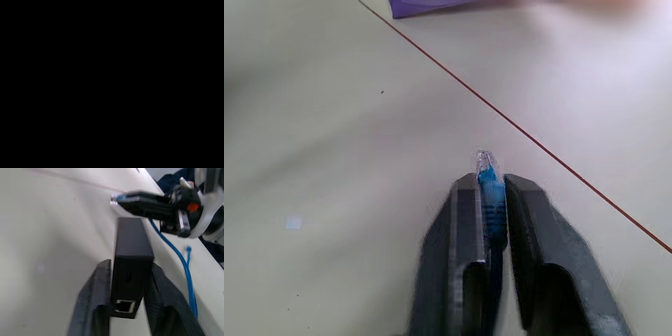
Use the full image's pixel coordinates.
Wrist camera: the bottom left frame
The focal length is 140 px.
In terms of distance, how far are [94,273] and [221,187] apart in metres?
0.163

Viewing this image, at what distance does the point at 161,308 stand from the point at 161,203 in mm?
147

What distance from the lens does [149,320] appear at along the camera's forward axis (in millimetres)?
74

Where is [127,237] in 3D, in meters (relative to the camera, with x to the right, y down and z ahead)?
(0.009, -0.009, 0.082)

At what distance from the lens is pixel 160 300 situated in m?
0.062

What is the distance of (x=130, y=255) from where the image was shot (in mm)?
69

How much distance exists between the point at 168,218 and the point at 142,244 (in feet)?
0.394

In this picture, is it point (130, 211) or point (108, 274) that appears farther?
point (130, 211)

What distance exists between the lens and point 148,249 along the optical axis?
73 mm

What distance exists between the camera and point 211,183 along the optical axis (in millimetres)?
146

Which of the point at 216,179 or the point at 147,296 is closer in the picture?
the point at 147,296

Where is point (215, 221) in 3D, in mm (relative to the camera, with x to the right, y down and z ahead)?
(133, -41, 173)

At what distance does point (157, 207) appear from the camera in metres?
0.170

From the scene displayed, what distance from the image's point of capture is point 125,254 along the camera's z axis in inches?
2.72

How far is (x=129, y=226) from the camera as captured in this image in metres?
0.093

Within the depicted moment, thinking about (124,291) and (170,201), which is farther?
(170,201)
